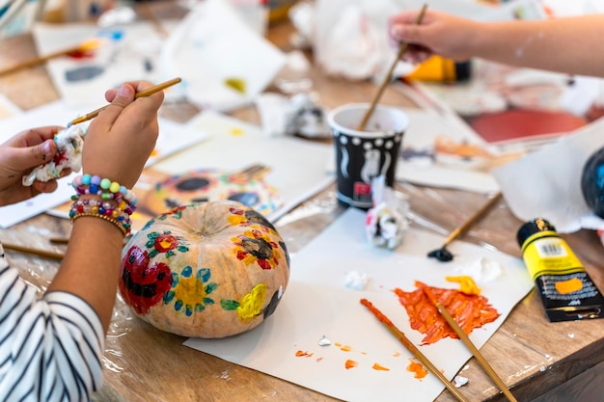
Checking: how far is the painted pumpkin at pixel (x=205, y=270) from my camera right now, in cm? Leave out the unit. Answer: 85.8
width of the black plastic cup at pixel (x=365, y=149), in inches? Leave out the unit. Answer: 2.7
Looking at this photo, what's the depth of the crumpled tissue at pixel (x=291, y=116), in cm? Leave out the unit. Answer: 124.9
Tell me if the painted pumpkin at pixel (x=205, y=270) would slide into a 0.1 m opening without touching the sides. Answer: no
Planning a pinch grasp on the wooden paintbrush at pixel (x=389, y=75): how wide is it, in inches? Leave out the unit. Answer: 0.3
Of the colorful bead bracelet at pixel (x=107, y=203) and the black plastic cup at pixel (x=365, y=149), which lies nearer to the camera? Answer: colorful bead bracelet
